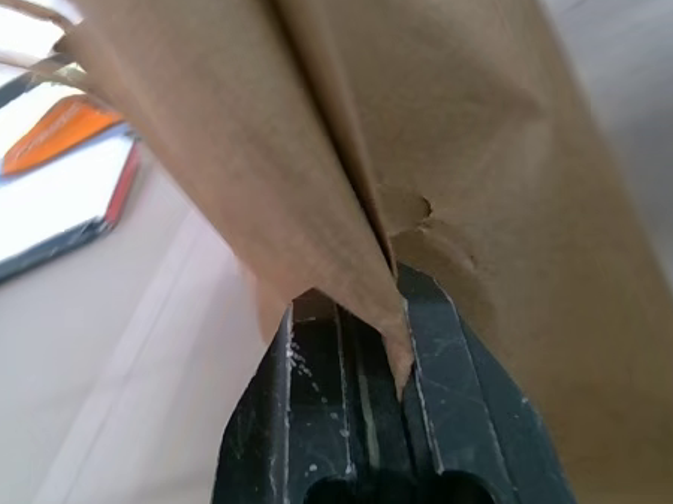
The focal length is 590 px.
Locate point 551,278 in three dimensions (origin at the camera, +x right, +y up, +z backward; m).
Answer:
(0.041, -0.005, -0.114)

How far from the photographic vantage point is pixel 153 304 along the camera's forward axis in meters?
0.342

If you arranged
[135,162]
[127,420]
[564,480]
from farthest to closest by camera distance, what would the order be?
[135,162]
[127,420]
[564,480]

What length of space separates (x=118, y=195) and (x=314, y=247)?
0.499 meters

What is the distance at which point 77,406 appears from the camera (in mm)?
289

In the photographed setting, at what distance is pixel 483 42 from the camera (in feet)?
0.352

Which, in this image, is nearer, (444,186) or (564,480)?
(564,480)

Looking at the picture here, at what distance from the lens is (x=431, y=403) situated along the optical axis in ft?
0.201

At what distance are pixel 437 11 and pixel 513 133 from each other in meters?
0.026

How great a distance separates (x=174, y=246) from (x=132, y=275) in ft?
0.112

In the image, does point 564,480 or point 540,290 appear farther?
point 540,290

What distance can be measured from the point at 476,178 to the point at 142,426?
0.204 meters

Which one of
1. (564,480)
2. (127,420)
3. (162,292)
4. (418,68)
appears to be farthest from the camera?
(162,292)

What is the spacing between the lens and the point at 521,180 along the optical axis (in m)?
0.111

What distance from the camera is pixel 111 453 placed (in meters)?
0.248

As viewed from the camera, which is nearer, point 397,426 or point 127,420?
point 397,426

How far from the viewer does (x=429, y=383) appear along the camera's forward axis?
0.063m

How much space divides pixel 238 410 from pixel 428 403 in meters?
0.020

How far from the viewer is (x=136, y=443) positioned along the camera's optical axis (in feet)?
0.808

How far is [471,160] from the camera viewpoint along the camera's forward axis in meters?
0.109

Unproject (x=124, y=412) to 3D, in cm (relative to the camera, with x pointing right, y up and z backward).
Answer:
(-9.9, -7.5, -26.9)

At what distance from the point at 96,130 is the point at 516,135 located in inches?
25.51

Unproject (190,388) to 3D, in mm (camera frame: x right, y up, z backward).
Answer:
(-66, -61, -262)
